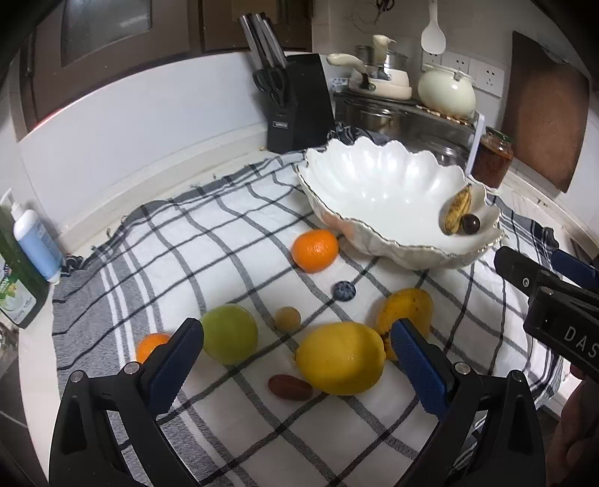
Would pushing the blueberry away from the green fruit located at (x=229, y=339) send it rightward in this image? yes
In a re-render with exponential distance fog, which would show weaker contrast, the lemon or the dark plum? the dark plum
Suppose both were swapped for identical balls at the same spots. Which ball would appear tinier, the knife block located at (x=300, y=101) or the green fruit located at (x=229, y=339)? the knife block
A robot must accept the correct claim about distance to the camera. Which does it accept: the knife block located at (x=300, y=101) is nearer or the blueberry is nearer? the blueberry is nearer
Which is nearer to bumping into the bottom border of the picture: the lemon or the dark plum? the lemon
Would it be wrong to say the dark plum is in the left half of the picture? yes
